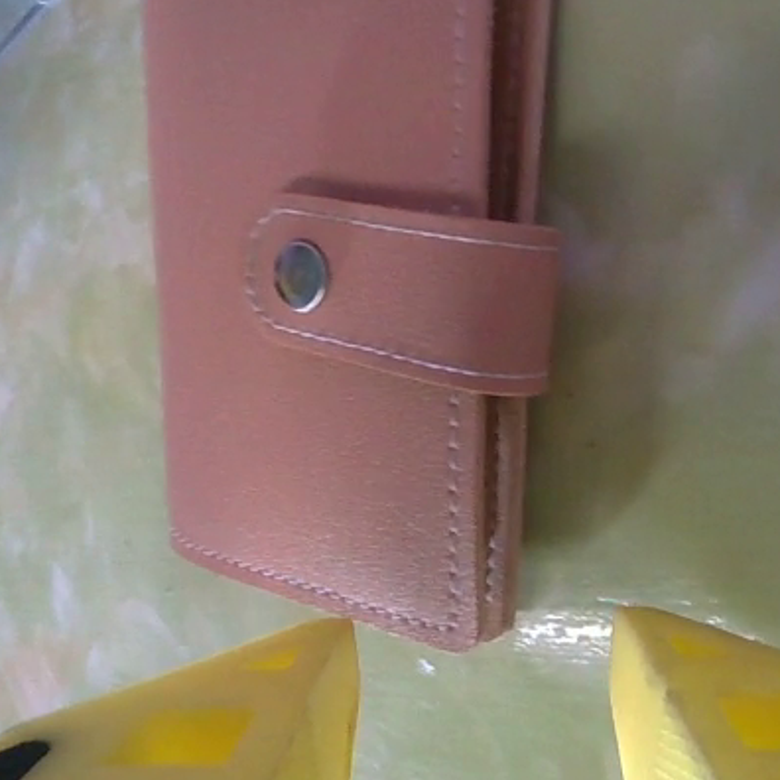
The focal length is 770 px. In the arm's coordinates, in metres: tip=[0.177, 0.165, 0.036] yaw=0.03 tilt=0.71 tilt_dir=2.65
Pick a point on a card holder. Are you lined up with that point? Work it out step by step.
Card holder: pixel (335, 268)
Going straight down, the gripper lands at: (586, 578)
Offset right in the image ≈ -0.025 m
Offset up in the image ≈ 0.046 m
Image right, in the arm's axes = (cos(yaw), sin(yaw)) = (cos(0.03), sin(0.03)) = (1.000, 0.030)
Image up, in the arm's axes = (-sin(yaw), cos(yaw)) = (-0.030, 1.000)
Move = offset right × image right + offset up × image up = -0.025 × (1.000, 0.030) + 0.046 × (-0.030, 1.000) = (-0.026, 0.045) m
New position = tip + move = (0.177, 0.165) + (-0.026, 0.045) = (0.151, 0.210) m
Length of the move = √((-0.026)² + 0.045²) = 0.052 m
Lined up (within 0.02 m)? 0.052 ≥ 0.02, so no
